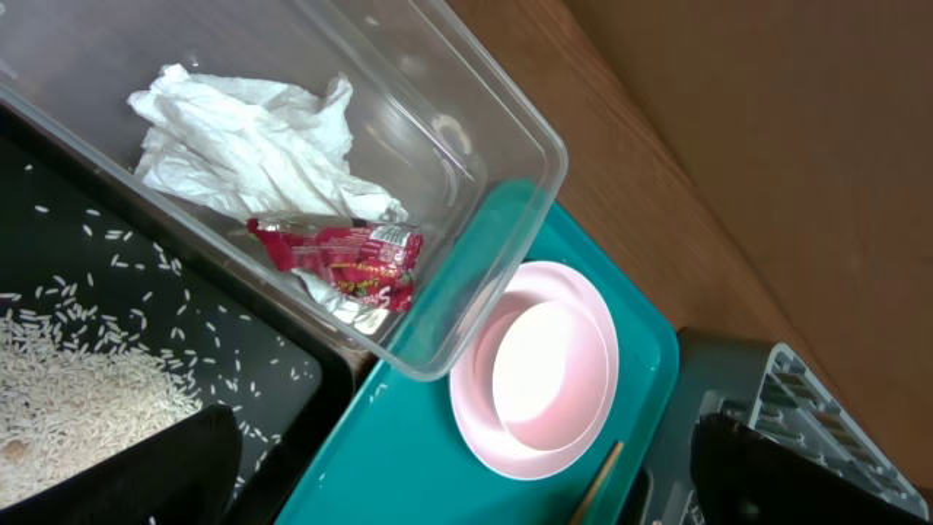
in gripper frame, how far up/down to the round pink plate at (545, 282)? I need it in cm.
down 12.9 cm
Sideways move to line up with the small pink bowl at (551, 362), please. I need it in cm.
right 7.6 cm
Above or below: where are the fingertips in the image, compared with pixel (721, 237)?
below
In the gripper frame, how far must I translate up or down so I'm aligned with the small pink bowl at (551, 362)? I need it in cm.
down 20.1 cm
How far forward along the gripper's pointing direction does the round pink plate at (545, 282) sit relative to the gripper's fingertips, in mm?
around 304 mm
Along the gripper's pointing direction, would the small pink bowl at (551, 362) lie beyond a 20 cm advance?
yep
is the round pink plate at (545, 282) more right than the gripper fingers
yep
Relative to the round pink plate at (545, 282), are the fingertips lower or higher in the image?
lower
